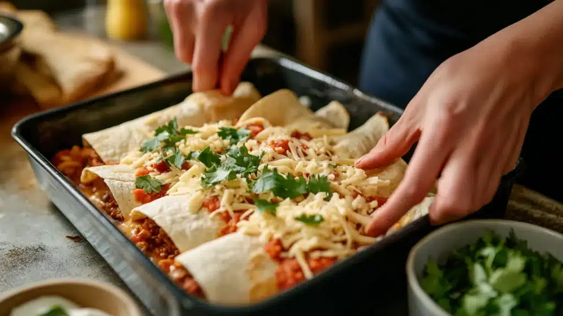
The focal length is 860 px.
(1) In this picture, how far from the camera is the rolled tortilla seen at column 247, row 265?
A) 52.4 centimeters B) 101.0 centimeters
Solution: A)
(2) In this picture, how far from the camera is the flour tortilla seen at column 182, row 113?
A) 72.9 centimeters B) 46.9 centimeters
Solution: A)
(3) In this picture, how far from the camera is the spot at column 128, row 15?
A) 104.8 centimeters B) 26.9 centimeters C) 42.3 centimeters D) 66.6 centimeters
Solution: A)
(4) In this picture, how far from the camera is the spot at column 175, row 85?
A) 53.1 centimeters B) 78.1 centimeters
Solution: B)
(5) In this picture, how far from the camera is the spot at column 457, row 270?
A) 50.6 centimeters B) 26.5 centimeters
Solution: A)
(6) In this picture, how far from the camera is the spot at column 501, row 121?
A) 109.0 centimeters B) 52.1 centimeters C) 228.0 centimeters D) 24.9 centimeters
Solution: B)
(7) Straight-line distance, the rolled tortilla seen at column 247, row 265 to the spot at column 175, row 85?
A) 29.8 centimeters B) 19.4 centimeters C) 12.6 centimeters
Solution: A)
